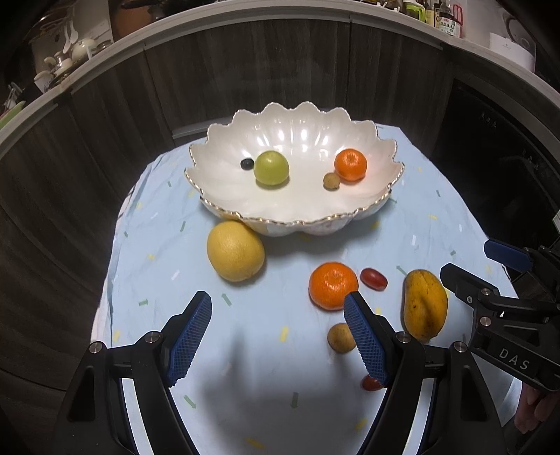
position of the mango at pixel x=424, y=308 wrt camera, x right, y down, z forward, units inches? (5.2, 2.5, 6.0)
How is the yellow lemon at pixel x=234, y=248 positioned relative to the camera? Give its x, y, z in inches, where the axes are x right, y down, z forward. (-1.5, 0.4, 7.4)
